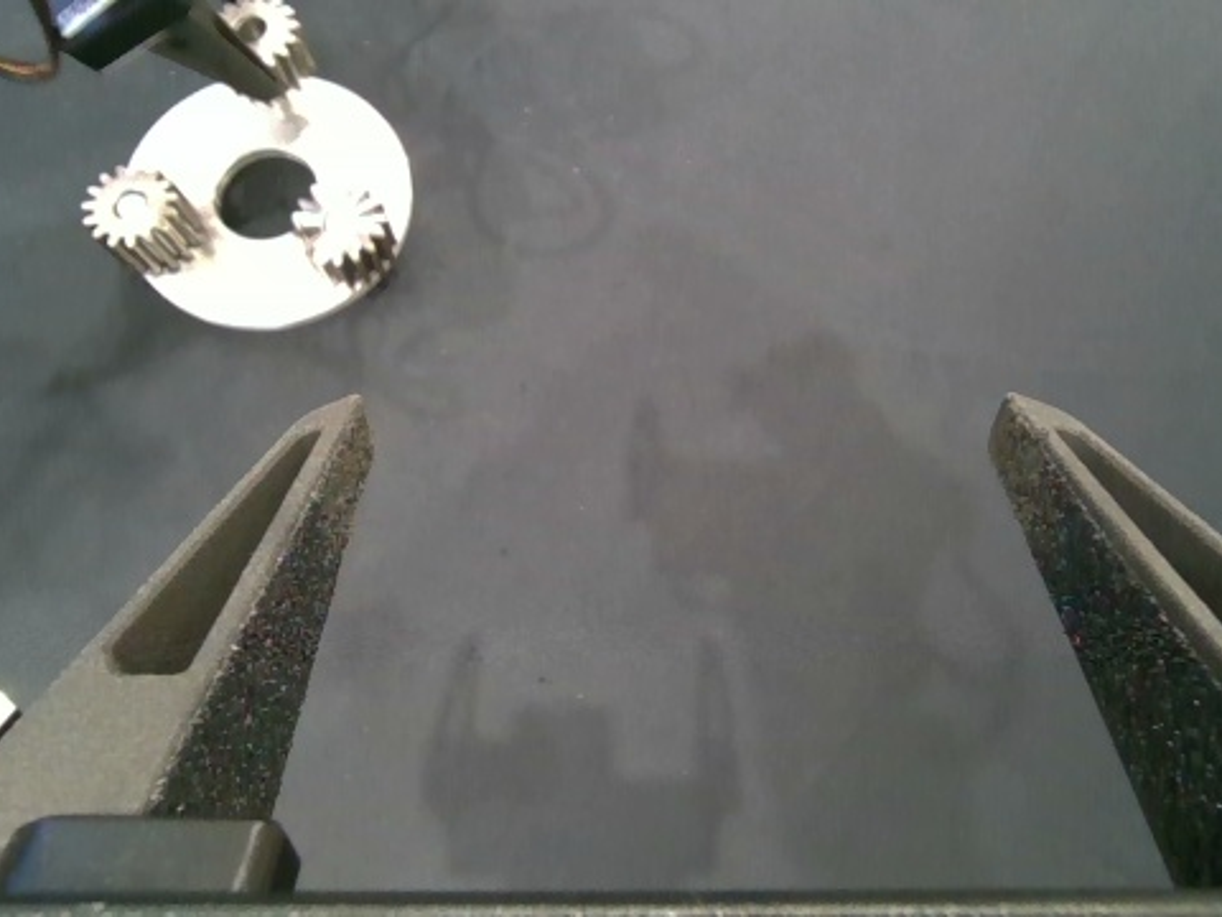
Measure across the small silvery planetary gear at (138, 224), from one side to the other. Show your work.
Physical span: about 3.9 cm
Edges: (112, 251), (175, 188)
Apparent span = sqrt((175 - 112)^2 + (251 - 188)^2) = 89 px
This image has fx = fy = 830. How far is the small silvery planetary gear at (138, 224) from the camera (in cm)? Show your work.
Distance = focal length * physical span / apparent span = 830 * 3.9 / 89 = 36.4 cm
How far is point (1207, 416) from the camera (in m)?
0.400
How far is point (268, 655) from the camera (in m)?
0.088
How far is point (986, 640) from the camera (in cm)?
36.8
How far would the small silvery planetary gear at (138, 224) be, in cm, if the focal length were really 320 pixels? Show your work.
Distance = focal length * physical span / apparent span = 320 * 3.9 / 89 = 14.0 cm
